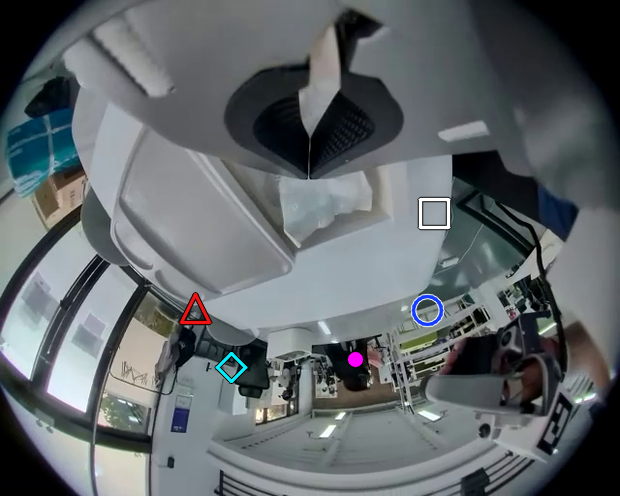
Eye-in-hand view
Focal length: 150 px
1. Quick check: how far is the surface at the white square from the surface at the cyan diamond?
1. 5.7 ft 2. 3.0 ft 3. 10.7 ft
3.
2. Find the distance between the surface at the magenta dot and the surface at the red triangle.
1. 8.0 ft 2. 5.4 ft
1.
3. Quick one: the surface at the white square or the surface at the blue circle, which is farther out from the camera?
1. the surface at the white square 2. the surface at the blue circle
2.
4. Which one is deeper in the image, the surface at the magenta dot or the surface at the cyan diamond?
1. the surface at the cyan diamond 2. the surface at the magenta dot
1.
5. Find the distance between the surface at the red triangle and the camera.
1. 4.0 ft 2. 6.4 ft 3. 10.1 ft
2.
